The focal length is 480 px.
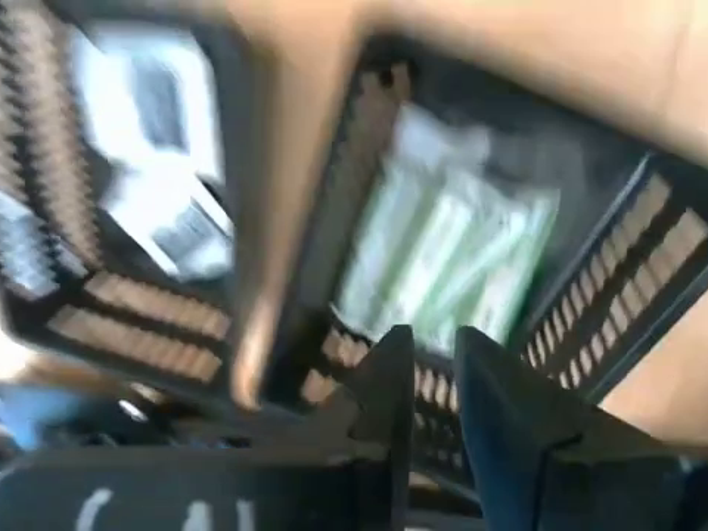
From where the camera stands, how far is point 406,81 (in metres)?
0.168

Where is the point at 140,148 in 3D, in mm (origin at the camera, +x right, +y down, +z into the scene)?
(-90, -50, 212)

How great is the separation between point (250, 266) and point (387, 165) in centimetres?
8.5

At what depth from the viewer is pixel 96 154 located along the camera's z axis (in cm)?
22.0

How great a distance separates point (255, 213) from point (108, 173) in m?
0.071

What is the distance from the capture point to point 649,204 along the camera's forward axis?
0.148 m

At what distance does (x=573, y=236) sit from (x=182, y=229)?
171 millimetres

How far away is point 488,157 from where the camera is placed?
0.170 metres

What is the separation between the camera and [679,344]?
0.632 ft

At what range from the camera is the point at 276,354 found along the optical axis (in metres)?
0.203

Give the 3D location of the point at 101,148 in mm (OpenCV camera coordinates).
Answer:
(-110, -51, 218)

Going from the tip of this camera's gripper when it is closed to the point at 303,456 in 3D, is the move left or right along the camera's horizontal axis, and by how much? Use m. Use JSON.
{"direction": "left", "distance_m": 0.023}

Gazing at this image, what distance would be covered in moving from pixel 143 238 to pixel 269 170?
0.078 metres

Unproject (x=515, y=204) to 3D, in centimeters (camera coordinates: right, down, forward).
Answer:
(6.1, -2.3, 17.5)

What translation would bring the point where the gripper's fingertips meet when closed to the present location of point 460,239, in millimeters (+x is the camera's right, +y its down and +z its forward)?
(23, -30, 80)

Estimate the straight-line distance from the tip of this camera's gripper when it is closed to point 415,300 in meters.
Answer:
0.101

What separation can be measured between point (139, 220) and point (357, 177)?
111 millimetres

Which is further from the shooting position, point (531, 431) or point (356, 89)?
point (356, 89)

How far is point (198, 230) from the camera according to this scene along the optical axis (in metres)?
0.227

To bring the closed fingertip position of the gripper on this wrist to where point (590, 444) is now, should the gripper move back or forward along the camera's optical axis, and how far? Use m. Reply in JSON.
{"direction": "back", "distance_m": 0.053}

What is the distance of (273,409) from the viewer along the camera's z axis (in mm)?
211

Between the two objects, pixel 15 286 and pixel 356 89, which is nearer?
pixel 356 89

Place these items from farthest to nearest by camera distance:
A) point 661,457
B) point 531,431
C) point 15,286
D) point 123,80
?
point 15,286 → point 123,80 → point 531,431 → point 661,457

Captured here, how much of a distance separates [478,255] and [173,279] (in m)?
0.152

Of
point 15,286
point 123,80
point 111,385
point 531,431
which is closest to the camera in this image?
point 531,431

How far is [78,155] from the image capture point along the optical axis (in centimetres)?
22.1

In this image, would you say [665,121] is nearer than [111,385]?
Yes
